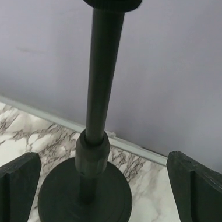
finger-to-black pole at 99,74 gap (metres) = 0.06
